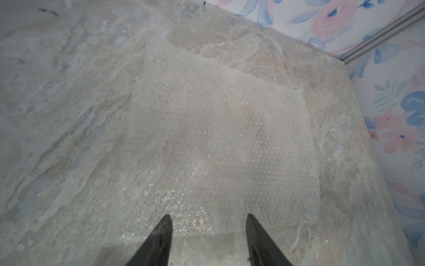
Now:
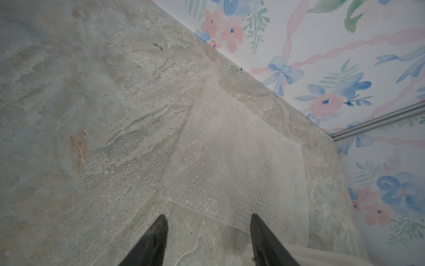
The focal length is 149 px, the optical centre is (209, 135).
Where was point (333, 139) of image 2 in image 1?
[344, 62]
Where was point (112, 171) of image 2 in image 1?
[30, 242]
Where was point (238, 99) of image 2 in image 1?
[206, 54]
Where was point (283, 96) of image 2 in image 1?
[272, 25]
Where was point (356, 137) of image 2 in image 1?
[375, 50]
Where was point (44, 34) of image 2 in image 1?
out of view
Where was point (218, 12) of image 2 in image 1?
out of view
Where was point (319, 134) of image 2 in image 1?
[326, 62]
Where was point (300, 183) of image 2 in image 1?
[305, 140]
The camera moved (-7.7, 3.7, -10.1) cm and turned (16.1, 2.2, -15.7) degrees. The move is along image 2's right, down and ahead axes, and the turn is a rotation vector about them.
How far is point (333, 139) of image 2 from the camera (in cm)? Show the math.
Match in image 1: (344, 62)
Lens distortion: small, but non-square pixels can throw off triangulation
Estimated depth ≈ 79.0 cm
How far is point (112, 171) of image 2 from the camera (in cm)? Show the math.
Match in image 1: (30, 242)
Lens distortion: small, but non-square pixels can throw off triangulation
Estimated depth ≈ 22.2 cm
